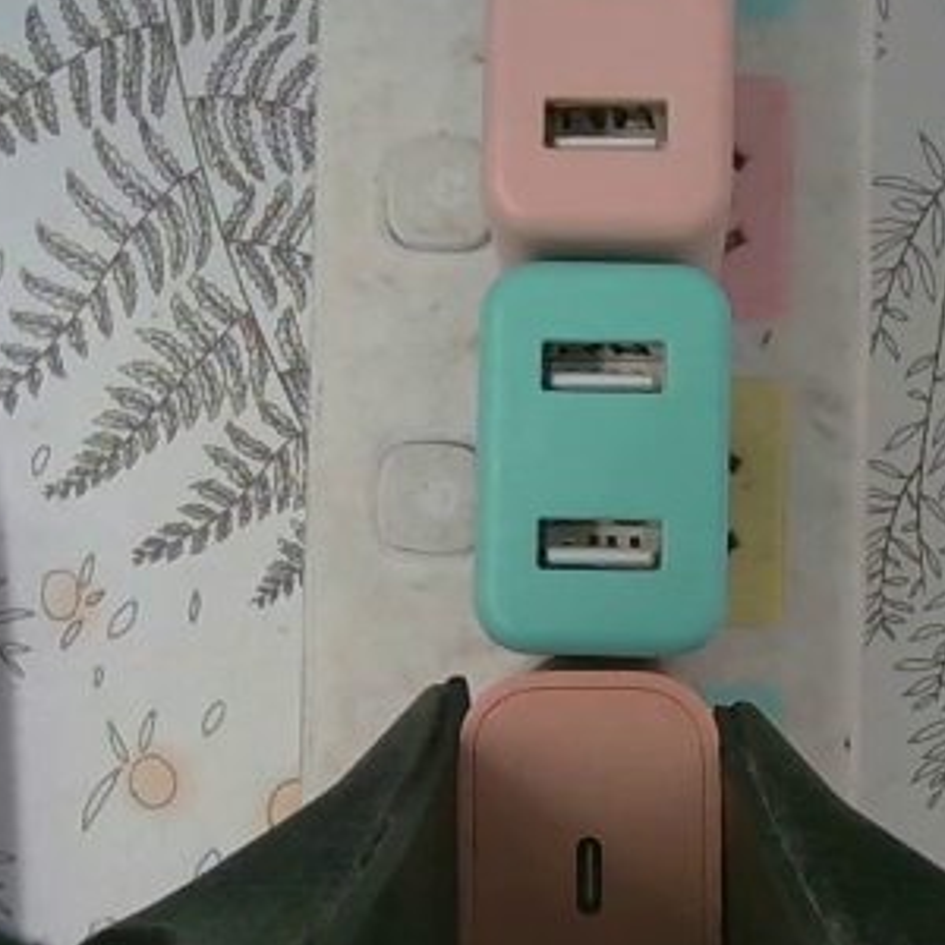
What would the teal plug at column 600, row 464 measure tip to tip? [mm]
39 millimeters
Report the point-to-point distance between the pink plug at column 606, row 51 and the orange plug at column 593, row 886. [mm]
84 millimeters
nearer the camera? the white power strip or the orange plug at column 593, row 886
the orange plug
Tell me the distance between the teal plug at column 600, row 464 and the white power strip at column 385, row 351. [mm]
58 millimeters
